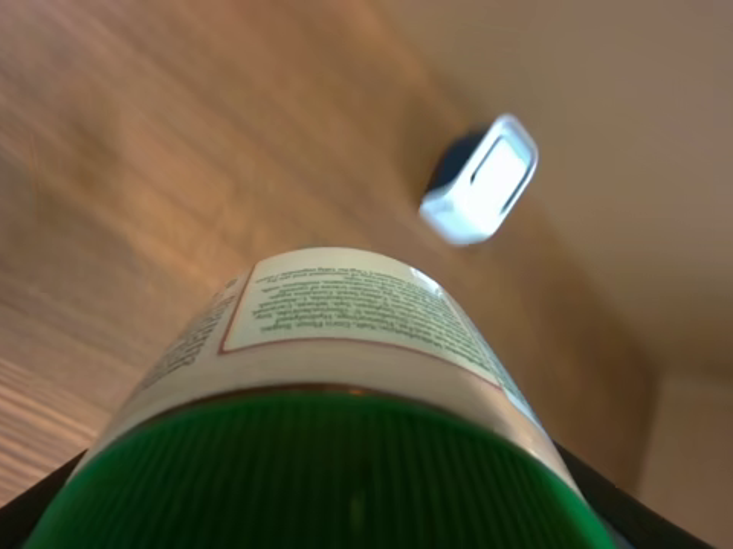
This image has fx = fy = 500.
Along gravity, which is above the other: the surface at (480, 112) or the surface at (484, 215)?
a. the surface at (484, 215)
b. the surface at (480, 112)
a
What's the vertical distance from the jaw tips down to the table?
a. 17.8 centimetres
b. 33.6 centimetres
b
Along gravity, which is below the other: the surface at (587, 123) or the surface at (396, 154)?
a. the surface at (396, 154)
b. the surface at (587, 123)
a
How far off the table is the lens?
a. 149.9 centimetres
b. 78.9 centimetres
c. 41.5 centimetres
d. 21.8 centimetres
c
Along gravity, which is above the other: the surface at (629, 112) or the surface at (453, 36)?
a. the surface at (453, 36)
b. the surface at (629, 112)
b
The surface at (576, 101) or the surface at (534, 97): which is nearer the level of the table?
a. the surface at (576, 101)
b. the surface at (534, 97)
b
